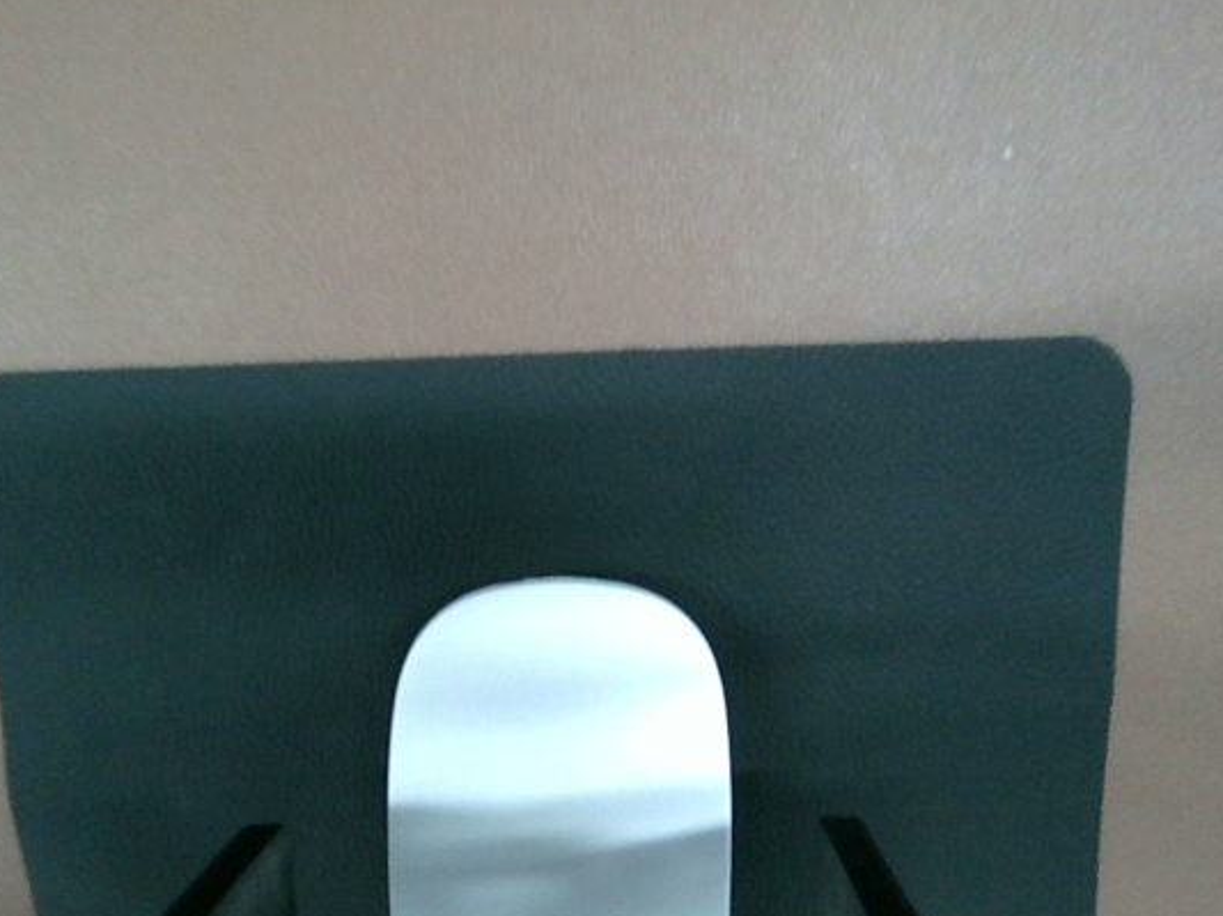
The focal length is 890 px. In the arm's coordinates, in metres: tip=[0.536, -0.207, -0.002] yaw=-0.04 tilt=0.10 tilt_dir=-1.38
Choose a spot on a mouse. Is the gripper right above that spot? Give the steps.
Mouse: at (558, 788)
Going straight down, the gripper lands at: (559, 837)
Offset right in the image ≈ 0.000 m
Offset up in the image ≈ 0.014 m
Image right, in the arm's axes = (cos(yaw), sin(yaw)) = (cos(-0.04), sin(-0.04)) = (0.999, -0.040)
Image up, in the arm's axes = (-sin(yaw), cos(yaw)) = (0.040, 0.999)
Move = offset right × image right + offset up × image up = 0.000 × (0.999, -0.040) + 0.014 × (0.040, 0.999) = (0.001, 0.014) m
Target = tip + move = (0.536, -0.207) + (0.001, 0.014) = (0.537, -0.193) m
Distance to move = √(0.001² + 0.014²) = 0.014 m
Lined up (within 0.02 m)? 0.014 < 0.02, so yes
